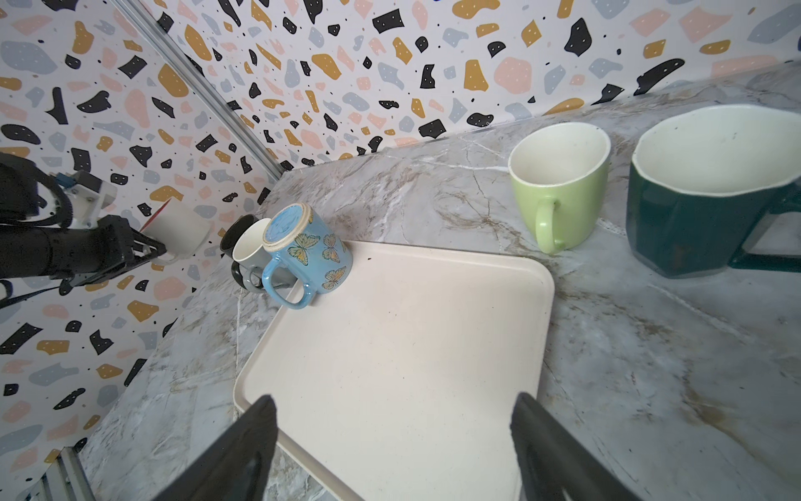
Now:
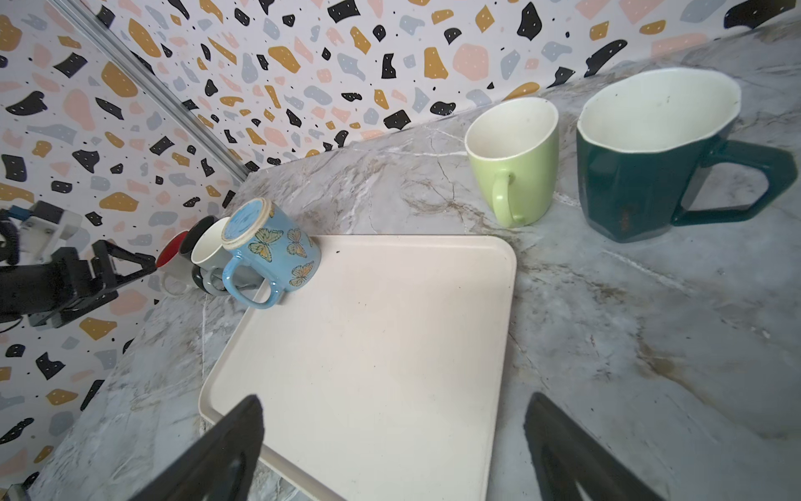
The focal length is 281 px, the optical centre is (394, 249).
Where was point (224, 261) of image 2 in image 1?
[264, 261]
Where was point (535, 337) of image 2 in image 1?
[571, 368]
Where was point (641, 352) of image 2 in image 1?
[687, 396]
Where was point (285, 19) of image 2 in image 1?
[331, 28]
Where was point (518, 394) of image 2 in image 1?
hidden
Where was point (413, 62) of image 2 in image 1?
[453, 74]
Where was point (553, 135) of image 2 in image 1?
[603, 165]
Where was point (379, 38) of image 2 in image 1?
[421, 49]
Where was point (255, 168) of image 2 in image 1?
[290, 167]
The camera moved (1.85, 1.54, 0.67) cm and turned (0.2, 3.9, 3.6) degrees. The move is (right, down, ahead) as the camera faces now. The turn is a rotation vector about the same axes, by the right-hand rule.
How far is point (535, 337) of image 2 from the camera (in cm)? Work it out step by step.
Match in image 1: (571, 368)
Lens distortion: small
Without the rotation = (571, 368) rotated by (-0.2, -3.9, -3.6) degrees = (552, 354)
Shift in x = 552 - 535 = 17 px
Pixels from centre = 552 - 394 = 158 px
Depth = (focal length * move right - pixels from centre * move ahead) / shift = (281 * 1.85 - 158 * 0.67) / 17 = (519.85 - 105.86) / 17 = 413.99 / 17 = 24.4 cm
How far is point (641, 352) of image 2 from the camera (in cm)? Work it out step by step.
Match in image 1: (687, 396)
Lens distortion: small, but non-square pixels can throw off triangulation
Depth ≈ 21.2 cm
